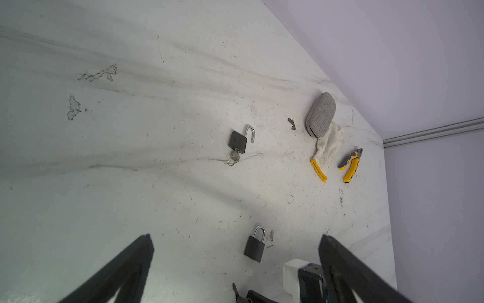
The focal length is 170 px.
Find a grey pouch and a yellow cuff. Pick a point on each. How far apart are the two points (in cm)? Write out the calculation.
Grey pouch: at (318, 120), depth ≈ 43.2 cm
Yellow cuff: at (313, 161), depth ≈ 42.7 cm
Offset in the image plane ≈ 9.8 cm
Depth offset = 43.2 - 42.7 = 0.5 cm
Straight-line distance = sqrt(offset in the image plane^2 + depth offset^2) = sqrt(9.8^2 + 0.5^2) = 9.8 cm
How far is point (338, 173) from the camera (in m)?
0.498
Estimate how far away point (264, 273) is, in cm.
29.2
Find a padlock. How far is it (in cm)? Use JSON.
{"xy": [254, 246], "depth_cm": 27.8}
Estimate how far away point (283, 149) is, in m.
0.386
